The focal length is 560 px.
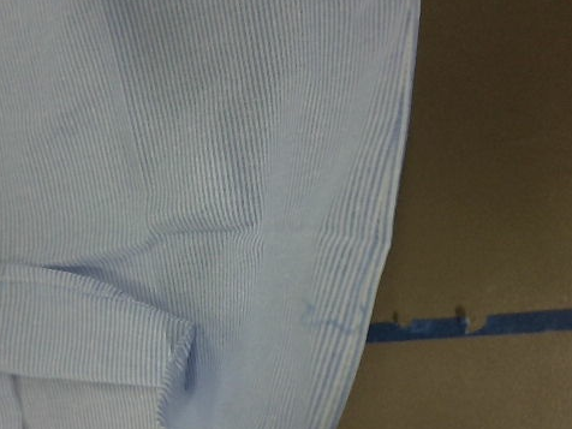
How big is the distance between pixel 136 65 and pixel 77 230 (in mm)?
87

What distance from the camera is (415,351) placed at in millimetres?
266

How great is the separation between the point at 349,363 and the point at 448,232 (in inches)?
4.06

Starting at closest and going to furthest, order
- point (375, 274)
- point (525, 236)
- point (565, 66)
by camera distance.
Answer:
point (375, 274)
point (565, 66)
point (525, 236)

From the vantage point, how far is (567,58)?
0.724 feet

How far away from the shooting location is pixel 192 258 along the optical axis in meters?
0.26

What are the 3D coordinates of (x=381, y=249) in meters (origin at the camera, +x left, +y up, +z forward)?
(-0.031, -0.011, 0.181)

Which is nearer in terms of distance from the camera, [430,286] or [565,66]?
[565,66]

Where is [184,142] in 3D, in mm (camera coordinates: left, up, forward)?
(47, 33, 252)

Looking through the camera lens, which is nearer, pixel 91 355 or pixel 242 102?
pixel 242 102

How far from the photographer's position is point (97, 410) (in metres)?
0.29

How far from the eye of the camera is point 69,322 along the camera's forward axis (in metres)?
0.28

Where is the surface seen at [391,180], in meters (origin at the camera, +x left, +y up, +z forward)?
(-0.035, 0.011, 0.188)

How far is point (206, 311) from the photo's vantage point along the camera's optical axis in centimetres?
25.6

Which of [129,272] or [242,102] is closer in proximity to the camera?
[242,102]

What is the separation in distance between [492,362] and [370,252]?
116 millimetres

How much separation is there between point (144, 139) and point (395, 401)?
0.17 m

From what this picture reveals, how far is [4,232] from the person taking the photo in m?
0.28

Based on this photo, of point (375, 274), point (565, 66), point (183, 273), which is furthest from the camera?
point (183, 273)

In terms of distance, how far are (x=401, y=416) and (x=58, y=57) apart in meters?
0.24

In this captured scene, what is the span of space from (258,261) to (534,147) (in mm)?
123

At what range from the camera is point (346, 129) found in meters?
0.21

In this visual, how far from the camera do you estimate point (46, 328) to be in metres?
0.28
